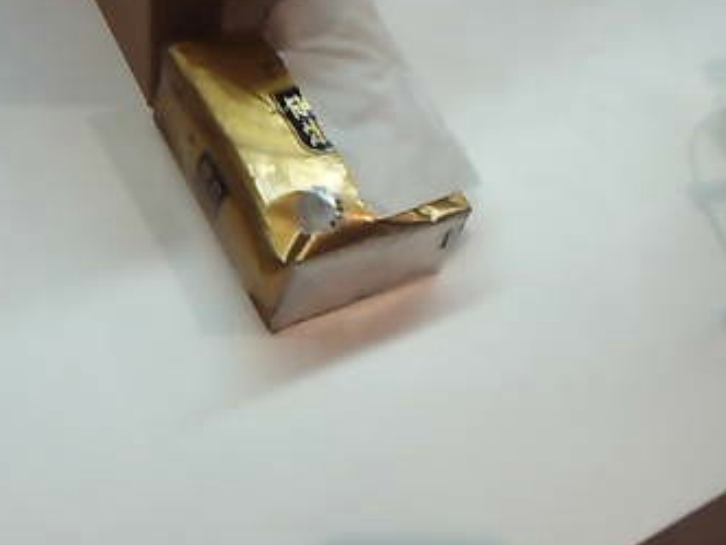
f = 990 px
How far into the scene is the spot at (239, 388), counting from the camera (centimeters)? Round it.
It's 45 cm away.
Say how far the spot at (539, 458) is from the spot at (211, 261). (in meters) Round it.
Best guess: 0.18 m.
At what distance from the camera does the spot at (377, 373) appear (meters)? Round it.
About 0.47 m.
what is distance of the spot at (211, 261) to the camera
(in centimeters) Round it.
Approximately 48 cm.
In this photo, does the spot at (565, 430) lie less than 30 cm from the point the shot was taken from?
No
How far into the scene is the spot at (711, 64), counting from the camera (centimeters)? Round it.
The camera is 64 cm from the spot at (711, 64).
